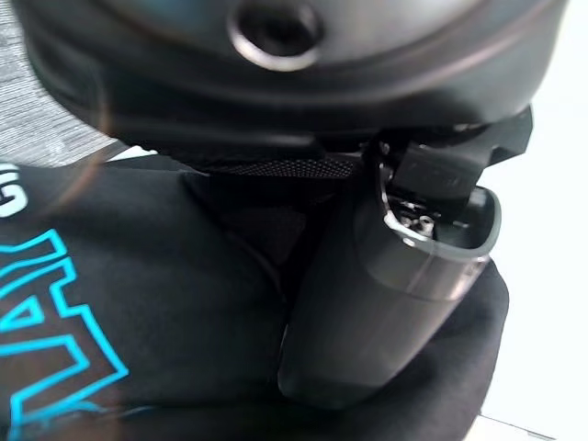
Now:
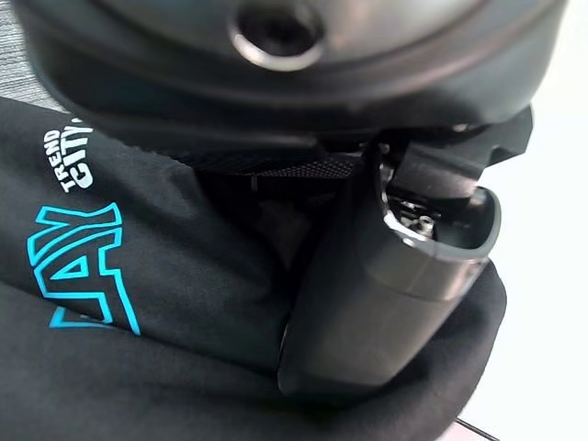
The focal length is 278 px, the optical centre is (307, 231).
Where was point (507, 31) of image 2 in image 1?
on the gripper
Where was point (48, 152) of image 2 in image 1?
out of view
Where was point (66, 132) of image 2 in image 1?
out of view
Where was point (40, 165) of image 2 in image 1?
out of view
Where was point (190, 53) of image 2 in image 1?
on the gripper
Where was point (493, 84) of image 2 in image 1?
on the gripper
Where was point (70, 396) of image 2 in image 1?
out of view
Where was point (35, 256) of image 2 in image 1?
out of view
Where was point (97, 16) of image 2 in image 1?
on the gripper
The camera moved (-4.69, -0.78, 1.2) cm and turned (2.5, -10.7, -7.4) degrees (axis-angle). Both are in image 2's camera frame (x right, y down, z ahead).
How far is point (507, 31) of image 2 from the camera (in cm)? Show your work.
In image 1: it moves with the camera, so can't triangulate
Estimated depth: about 4.3 cm
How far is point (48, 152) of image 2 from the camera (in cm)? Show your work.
In image 1: out of view, so can't triangulate
Estimated depth: about 15.4 cm
